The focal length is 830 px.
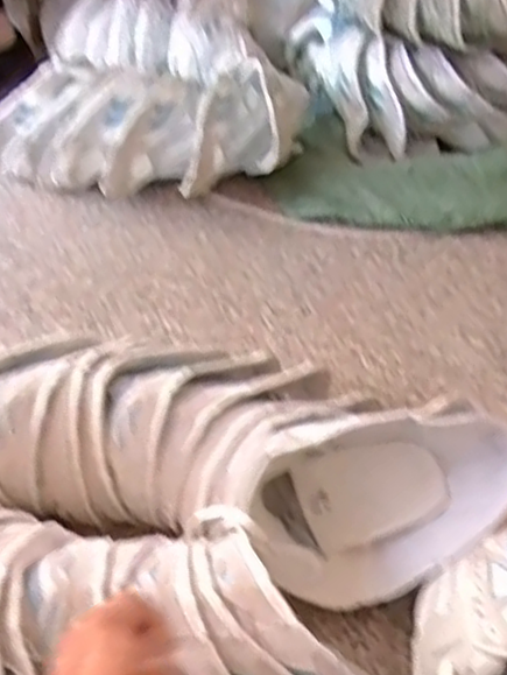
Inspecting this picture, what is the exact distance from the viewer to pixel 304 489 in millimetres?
712

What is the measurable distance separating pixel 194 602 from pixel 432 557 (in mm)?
209

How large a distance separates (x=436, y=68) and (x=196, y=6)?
0.38 meters

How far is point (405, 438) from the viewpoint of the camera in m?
0.66

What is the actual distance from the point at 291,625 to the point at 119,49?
1.07 meters

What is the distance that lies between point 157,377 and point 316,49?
769 millimetres

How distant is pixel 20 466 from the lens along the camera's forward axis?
706 mm

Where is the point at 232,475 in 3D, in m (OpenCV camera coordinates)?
(-0.017, 0.112, 0.672)

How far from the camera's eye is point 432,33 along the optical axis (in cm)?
111.9

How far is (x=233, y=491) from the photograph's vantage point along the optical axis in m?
0.67

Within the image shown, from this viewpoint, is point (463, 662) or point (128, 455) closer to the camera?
point (463, 662)

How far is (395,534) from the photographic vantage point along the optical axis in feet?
2.27

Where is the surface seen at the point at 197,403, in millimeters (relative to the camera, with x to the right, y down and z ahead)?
(-48, 57, 709)

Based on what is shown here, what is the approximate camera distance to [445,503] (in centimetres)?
67.0

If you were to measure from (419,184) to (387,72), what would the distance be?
0.614 feet

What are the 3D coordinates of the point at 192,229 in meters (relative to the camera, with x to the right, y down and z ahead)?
(-0.081, -0.144, 1.109)

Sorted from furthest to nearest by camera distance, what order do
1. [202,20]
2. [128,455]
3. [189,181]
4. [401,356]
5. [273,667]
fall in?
1. [202,20]
2. [189,181]
3. [401,356]
4. [128,455]
5. [273,667]

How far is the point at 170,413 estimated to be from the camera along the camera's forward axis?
706mm

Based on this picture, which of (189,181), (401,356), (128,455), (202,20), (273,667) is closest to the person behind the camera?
(273,667)

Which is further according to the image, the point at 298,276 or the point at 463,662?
the point at 298,276

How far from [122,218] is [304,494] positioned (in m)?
0.57

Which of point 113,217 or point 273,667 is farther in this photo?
point 113,217

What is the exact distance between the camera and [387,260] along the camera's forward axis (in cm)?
107.8
